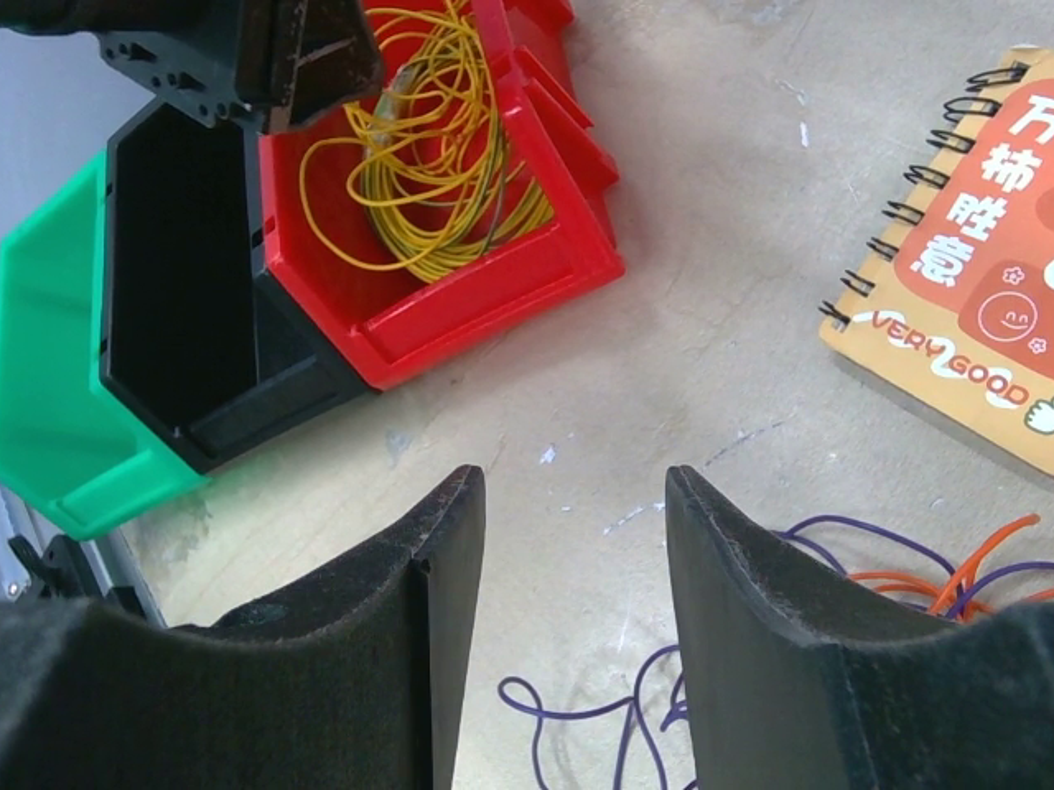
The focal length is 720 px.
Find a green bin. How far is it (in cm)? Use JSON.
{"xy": [71, 451], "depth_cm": 40.7}
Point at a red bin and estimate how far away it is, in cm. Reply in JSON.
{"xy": [396, 321], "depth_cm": 28.0}
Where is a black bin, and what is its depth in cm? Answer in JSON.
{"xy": [221, 362], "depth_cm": 37.3}
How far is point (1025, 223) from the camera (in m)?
0.200
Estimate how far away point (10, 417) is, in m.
0.386
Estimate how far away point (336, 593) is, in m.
0.082
